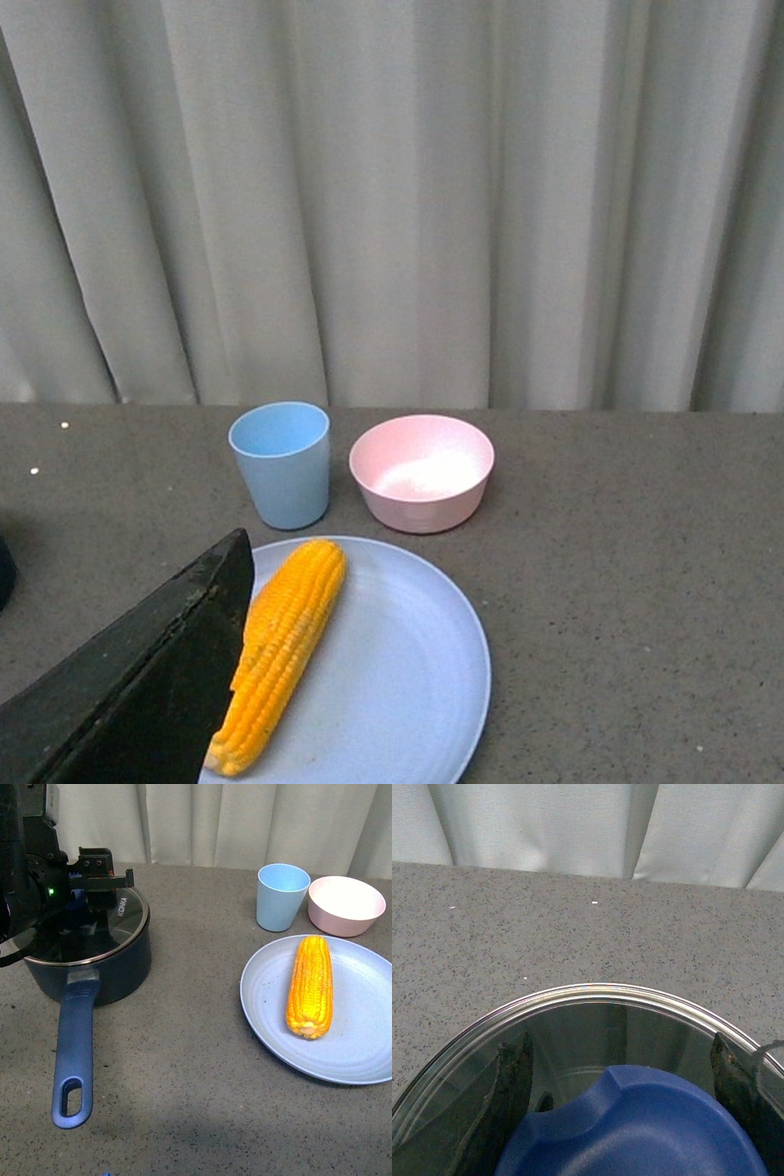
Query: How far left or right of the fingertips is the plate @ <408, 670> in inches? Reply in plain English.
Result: Lining my fingers up with the plate @ <408, 670> takes a sideways move of 1.5 in left.
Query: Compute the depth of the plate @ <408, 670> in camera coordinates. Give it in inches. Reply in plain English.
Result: Looking through the camera, the plate @ <408, 670> is about 16.0 in away.
